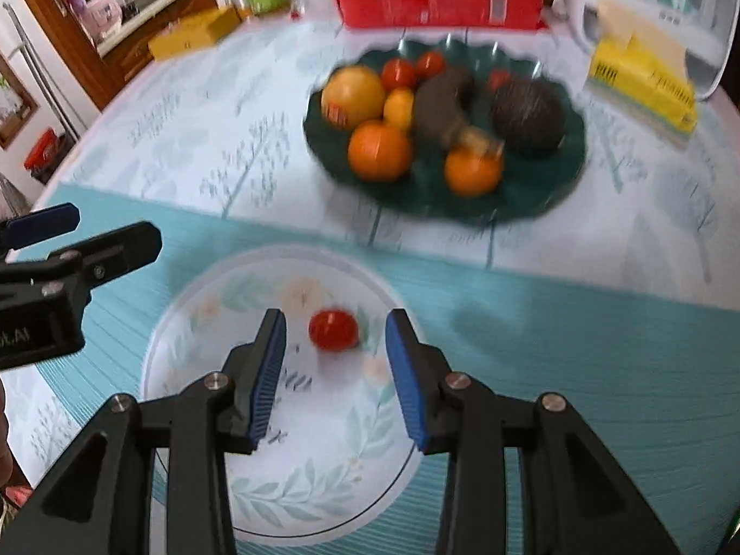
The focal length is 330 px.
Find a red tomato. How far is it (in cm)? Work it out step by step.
Location: (332, 326)
Endpoints: (309, 330), (358, 330)
Size in pixels = 358 - 309 = 49 px
Actual size ≈ 2.7 cm
Distance from the camera = focal length * actual size / size in pixels = 330 * 2.7 / 49 = 18.2 cm
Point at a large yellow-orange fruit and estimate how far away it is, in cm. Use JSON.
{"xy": [353, 94], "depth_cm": 24.4}
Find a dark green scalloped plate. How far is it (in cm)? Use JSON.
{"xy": [533, 185], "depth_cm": 19.7}
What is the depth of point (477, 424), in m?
0.060
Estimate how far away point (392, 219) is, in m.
0.226
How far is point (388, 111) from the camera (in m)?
0.247
